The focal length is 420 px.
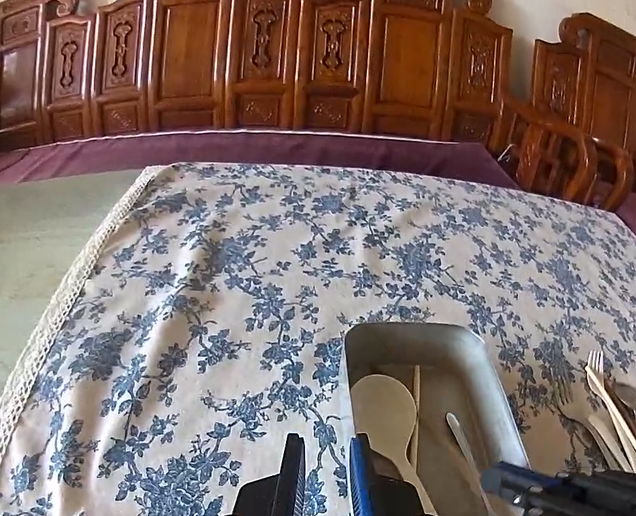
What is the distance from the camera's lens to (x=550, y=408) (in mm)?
338

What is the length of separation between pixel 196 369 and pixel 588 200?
0.963 metres

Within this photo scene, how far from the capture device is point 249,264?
490mm

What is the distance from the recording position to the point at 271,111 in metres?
1.317

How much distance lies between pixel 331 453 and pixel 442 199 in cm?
50.6

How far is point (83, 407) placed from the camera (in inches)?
11.97

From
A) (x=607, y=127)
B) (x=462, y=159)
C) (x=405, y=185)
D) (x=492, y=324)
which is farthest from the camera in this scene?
(x=607, y=127)

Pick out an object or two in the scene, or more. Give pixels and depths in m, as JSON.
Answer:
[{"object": "flowered tablecloth", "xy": [207, 303], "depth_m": 0.427}]

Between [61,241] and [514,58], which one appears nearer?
[61,241]

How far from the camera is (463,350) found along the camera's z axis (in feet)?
1.138

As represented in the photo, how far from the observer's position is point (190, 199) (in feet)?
2.001

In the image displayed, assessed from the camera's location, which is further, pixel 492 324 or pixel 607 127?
pixel 607 127

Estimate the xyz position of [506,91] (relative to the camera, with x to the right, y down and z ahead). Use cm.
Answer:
(63.3, -60.8, 126.9)

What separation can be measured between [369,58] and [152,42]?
72.0 cm

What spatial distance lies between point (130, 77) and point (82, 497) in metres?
1.380

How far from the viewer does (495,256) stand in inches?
21.73

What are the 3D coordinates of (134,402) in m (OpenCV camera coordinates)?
(-0.156, 0.115, 0.313)

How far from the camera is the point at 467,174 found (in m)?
1.093
